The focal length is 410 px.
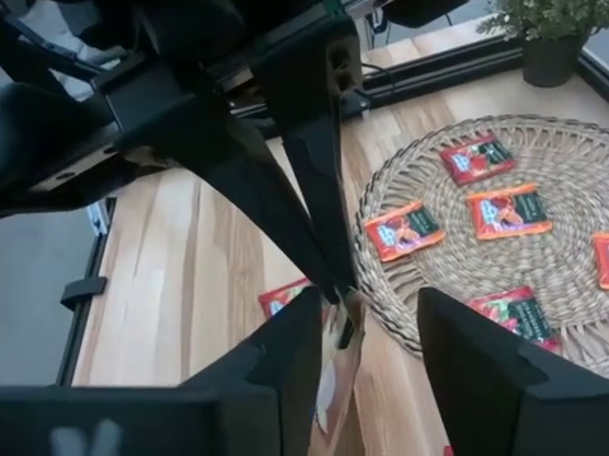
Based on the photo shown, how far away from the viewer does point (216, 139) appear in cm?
12.0

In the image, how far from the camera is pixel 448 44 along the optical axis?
0.682 meters

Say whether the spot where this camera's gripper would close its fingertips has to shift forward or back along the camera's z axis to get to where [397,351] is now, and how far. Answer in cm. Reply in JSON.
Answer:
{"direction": "forward", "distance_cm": 28.3}

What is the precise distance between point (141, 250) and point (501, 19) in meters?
0.562

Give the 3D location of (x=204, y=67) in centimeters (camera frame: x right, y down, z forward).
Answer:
(-3.0, -4.8, 12.6)

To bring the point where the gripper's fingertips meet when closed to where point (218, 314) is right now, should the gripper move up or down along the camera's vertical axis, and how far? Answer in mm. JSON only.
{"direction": "down", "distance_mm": 80}

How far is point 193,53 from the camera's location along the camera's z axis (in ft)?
0.388

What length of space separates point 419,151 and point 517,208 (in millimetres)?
155

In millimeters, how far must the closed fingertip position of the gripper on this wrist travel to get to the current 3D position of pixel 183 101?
75

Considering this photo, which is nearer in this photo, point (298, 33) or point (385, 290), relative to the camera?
point (298, 33)

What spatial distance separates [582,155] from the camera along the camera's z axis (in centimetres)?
47.0

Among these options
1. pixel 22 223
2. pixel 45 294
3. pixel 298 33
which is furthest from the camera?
pixel 22 223

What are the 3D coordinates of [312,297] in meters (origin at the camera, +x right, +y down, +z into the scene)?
(0.002, 0.016, 0.099)

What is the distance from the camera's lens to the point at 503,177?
47.8 centimetres

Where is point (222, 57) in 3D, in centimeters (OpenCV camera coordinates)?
(-2.4, -5.1, 12.5)

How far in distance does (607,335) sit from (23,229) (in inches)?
93.53

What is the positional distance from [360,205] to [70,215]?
1.941 metres

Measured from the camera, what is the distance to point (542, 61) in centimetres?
53.8

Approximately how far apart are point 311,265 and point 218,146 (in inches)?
1.78

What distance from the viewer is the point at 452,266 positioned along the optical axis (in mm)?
426

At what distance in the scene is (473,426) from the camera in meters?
0.072

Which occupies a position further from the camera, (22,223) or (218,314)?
(22,223)

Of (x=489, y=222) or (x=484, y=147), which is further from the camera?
(x=484, y=147)

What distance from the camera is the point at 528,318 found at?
0.363m

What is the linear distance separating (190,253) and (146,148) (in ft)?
1.442

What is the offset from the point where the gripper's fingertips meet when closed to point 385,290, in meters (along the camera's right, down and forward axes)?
(0.067, 0.047, 0.319)

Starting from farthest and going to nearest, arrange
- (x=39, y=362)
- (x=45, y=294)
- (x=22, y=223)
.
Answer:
(x=22, y=223) → (x=45, y=294) → (x=39, y=362)
